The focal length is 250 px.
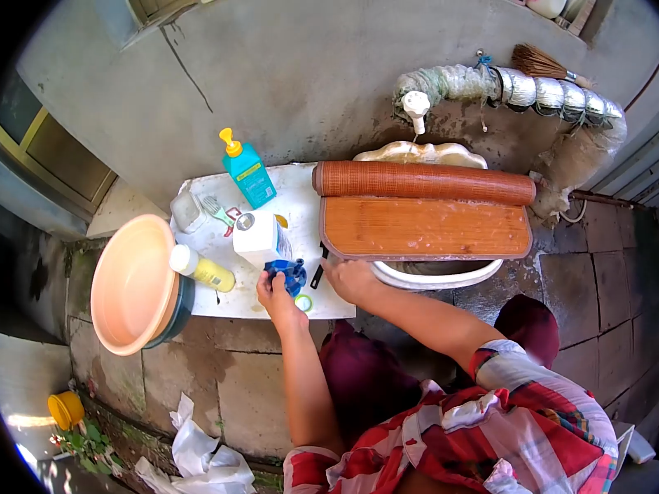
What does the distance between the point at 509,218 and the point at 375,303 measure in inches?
18.93

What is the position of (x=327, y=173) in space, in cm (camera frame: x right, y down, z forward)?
(-0.5, -17.1, 57.0)

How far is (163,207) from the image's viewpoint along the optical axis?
3.004 feet

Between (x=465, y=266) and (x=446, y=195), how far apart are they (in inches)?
13.28

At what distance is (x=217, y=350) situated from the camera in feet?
3.130

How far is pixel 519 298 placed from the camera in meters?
0.527

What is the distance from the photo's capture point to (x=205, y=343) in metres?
0.970

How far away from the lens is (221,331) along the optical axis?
979mm

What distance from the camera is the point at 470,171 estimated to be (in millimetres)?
538

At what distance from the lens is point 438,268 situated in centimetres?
77.8

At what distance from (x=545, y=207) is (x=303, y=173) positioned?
0.868 metres

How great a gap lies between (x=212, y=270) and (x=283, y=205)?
277 mm

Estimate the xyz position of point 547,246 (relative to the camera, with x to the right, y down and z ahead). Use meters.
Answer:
(1.121, -0.011, 0.949)

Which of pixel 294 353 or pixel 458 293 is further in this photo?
pixel 458 293

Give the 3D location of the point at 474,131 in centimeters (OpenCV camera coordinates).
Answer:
(39.3, -32.5, 56.3)

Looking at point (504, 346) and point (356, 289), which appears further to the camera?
point (356, 289)

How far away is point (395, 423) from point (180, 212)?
77.3cm

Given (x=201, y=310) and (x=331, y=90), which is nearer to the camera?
(x=331, y=90)

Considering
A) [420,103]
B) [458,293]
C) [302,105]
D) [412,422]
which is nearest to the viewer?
[412,422]

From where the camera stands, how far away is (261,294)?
0.452 m

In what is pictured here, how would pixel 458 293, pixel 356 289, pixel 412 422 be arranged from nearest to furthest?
pixel 412 422, pixel 356 289, pixel 458 293

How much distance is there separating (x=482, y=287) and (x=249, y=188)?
37.99 inches

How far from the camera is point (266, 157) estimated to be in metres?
0.708
